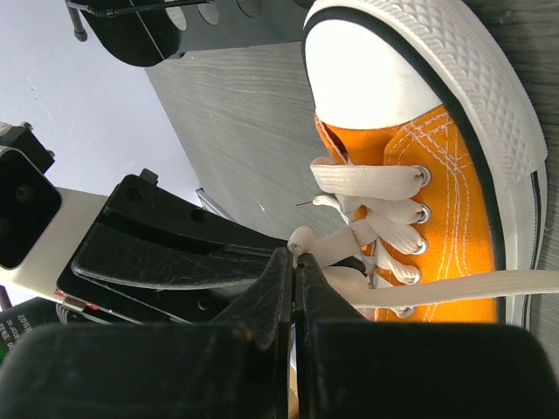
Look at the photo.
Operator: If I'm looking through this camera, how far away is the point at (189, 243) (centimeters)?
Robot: Around 17.7 centimeters.
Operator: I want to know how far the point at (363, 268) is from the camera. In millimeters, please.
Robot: I'd say 161 millimeters.
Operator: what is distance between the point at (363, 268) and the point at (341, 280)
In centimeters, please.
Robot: I get 1.3 centimeters.
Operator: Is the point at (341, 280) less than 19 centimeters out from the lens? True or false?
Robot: true
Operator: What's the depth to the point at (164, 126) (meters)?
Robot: Its depth is about 0.767 meters.
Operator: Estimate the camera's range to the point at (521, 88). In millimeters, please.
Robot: 117 millimeters, roughly.
